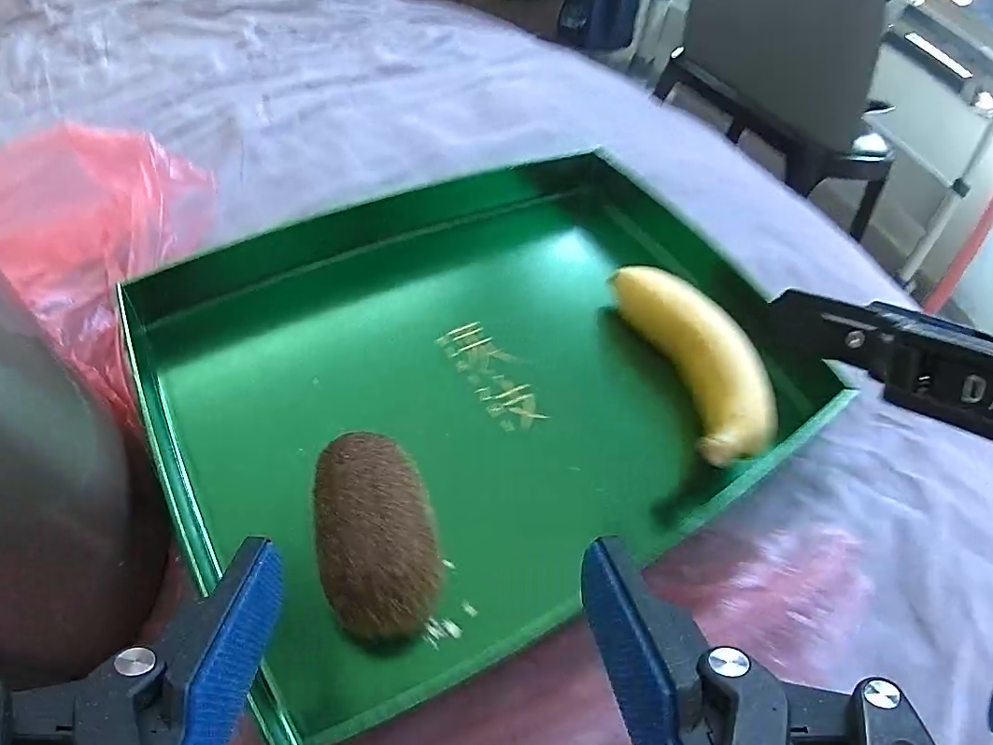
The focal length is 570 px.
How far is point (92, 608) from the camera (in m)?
0.166
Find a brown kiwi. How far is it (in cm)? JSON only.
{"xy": [376, 546], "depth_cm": 18.3}
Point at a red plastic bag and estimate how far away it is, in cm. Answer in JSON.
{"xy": [88, 217], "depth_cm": 27.2}
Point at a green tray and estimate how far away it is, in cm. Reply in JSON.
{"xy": [275, 366], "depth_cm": 25.7}
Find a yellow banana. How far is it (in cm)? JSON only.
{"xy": [700, 352], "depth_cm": 24.5}
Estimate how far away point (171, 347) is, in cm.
26.0
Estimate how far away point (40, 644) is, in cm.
14.5
